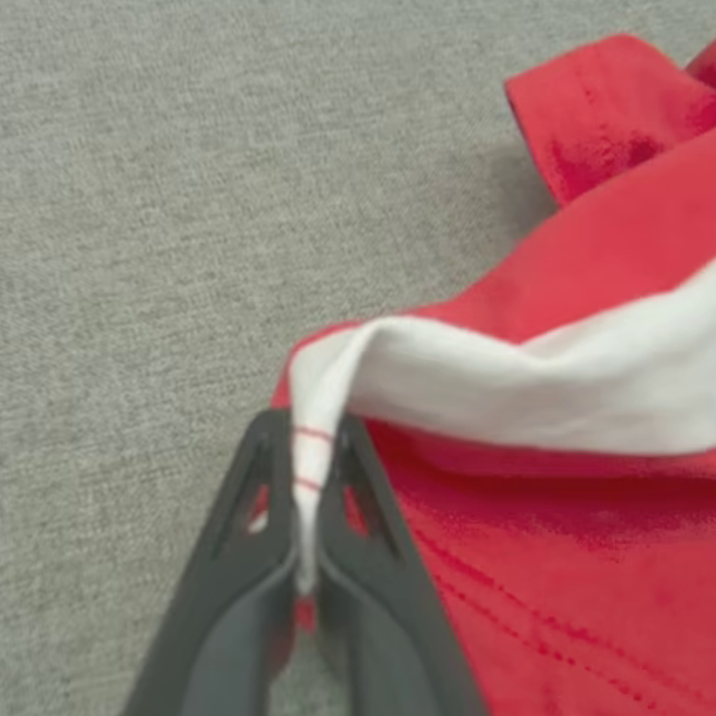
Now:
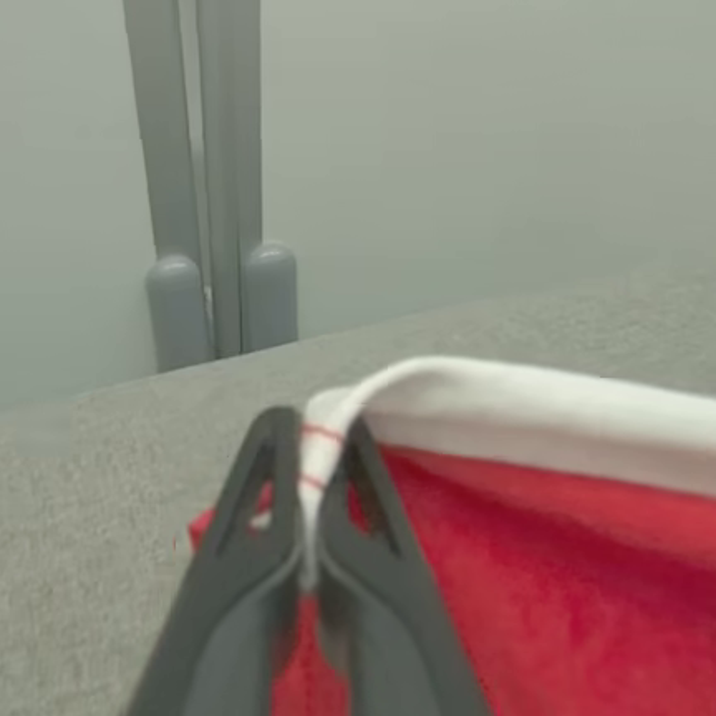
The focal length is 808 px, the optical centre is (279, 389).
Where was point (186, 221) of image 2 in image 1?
out of view
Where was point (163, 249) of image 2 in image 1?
out of view
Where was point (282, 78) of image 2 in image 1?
out of view
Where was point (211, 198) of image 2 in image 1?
out of view
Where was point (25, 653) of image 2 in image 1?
out of view
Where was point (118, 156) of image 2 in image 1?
out of view
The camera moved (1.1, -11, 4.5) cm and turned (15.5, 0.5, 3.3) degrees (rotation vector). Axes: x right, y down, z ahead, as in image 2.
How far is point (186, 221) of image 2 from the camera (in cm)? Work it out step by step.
In image 1: out of view, so can't triangulate
Depth by eye ≈ 54.2 cm
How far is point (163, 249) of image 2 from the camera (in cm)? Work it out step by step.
In image 1: out of view, so can't triangulate
Depth by eye ≈ 54.9 cm
